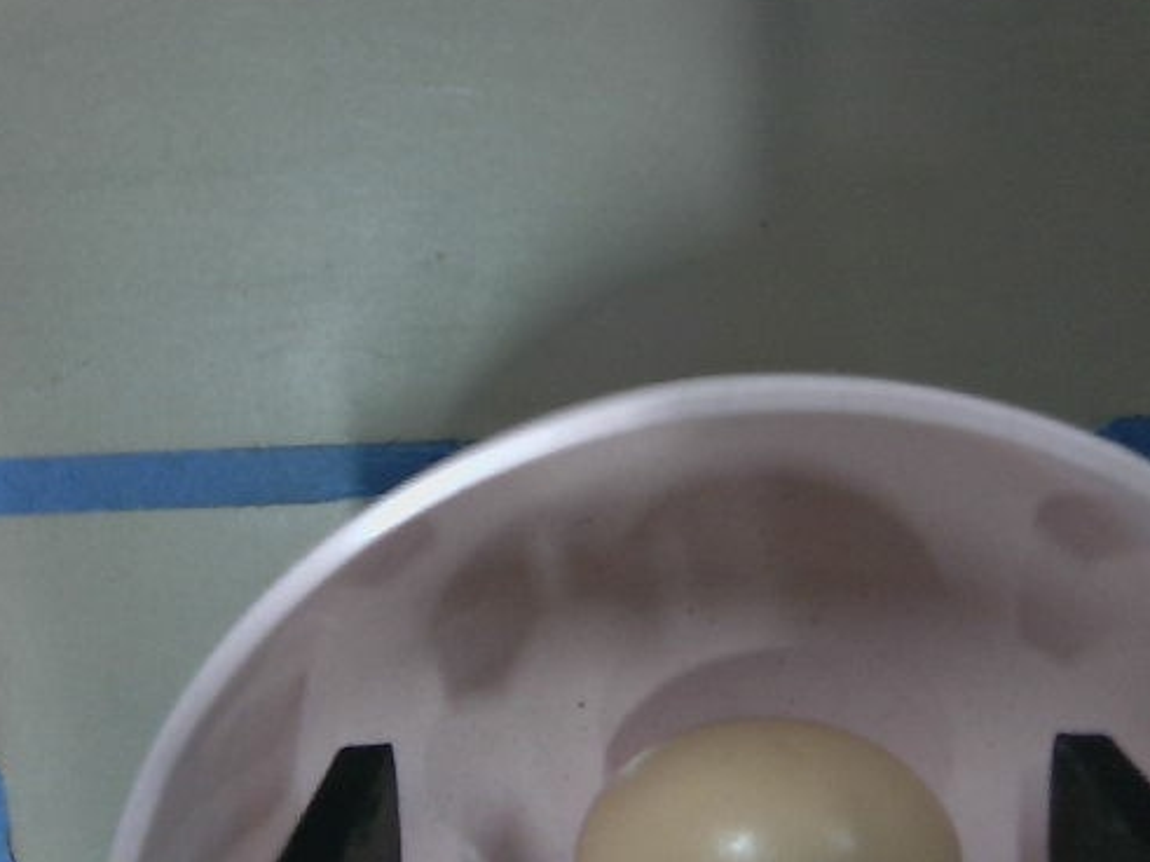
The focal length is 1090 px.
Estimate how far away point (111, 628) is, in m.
0.184
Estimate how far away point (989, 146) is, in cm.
17.2
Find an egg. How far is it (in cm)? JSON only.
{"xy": [748, 828], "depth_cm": 15.3}
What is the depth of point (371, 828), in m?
0.132
